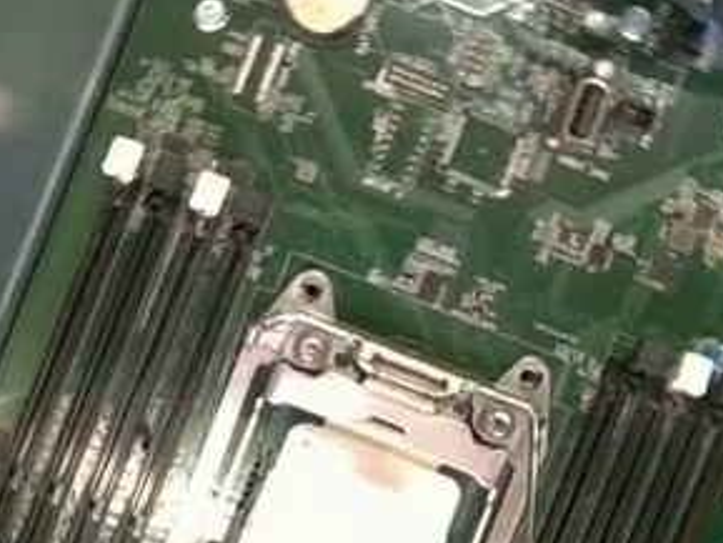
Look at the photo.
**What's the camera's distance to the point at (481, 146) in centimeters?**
23.8 cm

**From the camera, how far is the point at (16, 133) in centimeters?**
19.1 cm

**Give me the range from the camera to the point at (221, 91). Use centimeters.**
23.3 cm

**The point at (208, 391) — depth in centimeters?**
23.4 cm

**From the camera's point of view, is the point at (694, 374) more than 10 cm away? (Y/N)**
Y

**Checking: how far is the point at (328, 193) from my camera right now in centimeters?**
23.6 cm

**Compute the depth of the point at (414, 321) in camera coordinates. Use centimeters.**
23.8 cm

